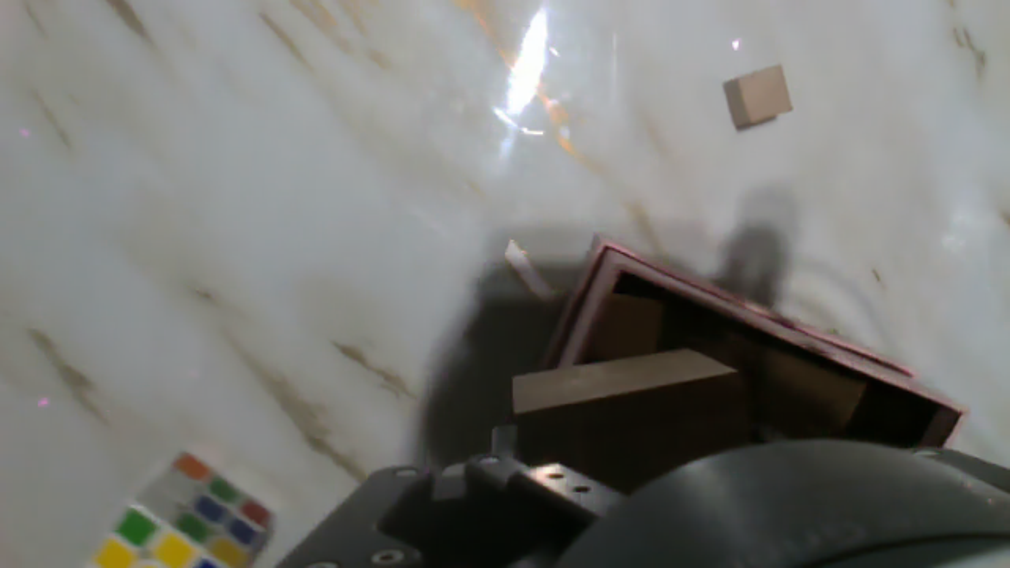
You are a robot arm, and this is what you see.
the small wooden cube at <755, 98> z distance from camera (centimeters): 30.4
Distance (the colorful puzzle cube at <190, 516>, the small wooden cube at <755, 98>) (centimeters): 30.8
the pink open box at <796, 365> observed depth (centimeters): 34.3
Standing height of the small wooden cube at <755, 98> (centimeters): 2.2
